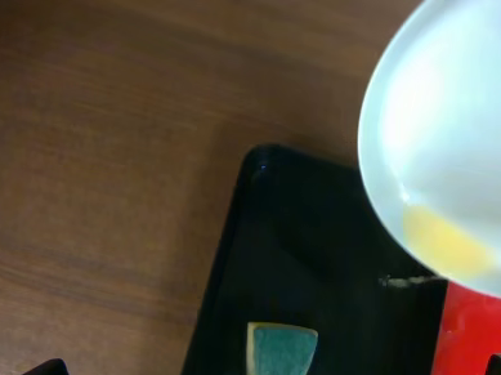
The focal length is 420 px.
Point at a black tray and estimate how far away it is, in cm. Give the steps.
Position in the image: (309, 255)
Opposite edges: (203, 300), (431, 367)
Apparent size = √((431 - 203)² + (367 - 300)²) = 238 px
Real size ≈ 19.0 cm
Depth = focal length · real size / apparent size = 420 · 19.0 / 238 = 33.5 cm
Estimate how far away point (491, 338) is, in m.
0.376
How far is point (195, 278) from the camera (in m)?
0.352
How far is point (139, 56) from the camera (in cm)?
38.2
